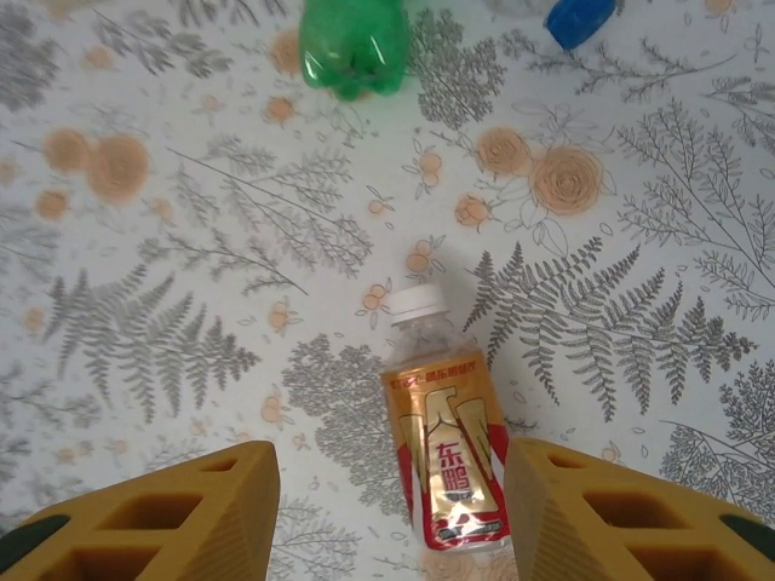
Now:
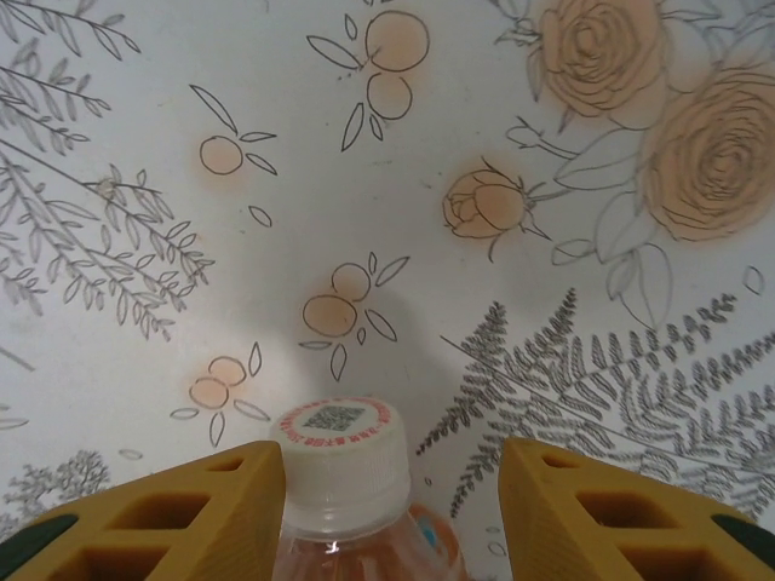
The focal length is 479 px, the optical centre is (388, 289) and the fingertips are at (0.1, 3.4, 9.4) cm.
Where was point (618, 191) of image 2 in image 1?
[525, 199]
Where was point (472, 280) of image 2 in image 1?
[473, 242]
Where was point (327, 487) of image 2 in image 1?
[405, 302]
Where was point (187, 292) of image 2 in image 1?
[363, 257]
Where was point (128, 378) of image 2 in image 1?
[340, 297]
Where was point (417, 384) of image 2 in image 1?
[457, 292]
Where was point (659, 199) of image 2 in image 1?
[544, 199]
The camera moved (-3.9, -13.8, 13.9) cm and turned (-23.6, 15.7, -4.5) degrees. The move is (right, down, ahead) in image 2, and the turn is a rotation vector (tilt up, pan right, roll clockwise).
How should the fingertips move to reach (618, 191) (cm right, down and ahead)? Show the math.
In image 1: (525, 199)
Lens distortion: small
Corrected for the turn = (525, 199) rotated by (23.6, -15.7, 4.5) degrees = (416, -19)
Shift in y = -19 − 191 = -210 px
Pixels from centre = -19 − 289 = -308 px
Depth = (focal length × move down − pixels from centre × move ahead) / shift = (479 × (-13.8) − (-308) × 13.9) / (-210) = (-6610.2 − (-4281.2)) / (-210) = -2329 / (-210) = 11.1 cm
Right of the camera = (x − centre x) × depth / focal length = (618 − 388) × 11.1 / 479 = 5.3 cm
Down from the camera = (y − centre y) × depth / focal length = (191 − 289) × 11.1 / 479 = -2.3 cm
Offset = (right, down, depth) − fingertips = (5.3, -2.3, 11.1) − (0.1, 3.4, 9.4) = (5.2, -5.7, 1.7) cm
Between the fingers? no
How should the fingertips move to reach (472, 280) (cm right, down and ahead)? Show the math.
In image 1: (473, 242)
Lens distortion: small
Corrected for the turn = (473, 242) rotated by (23.6, -15.7, 4.5) degrees = (354, 25)
Shift in y = 25 − 280 = -255 px
Pixels from centre = 25 − 289 = -264 px
Depth = (focal length × move down − pixels from centre × move ahead) / shift = (479 × (-13.8) − (-264) × 13.9) / (-255) = (-6610.2 − (-3669.6)) / (-255) = -2940.6 / (-255) = 11.5 cm
Right of the camera = (x − centre x) × depth / focal length = (472 − 388) × 11.5 / 479 = 2.0 cm
Down from the camera = (y − centre y) × depth / focal length = (280 − 289) × 11.5 / 479 = -0.2 cm
Offset = (right, down, depth) − fingertips = (2.0, -0.2, 11.5) − (0.1, 3.4, 9.4) = (1.9, -3.6, 2.1) cm
Between the fingers? no
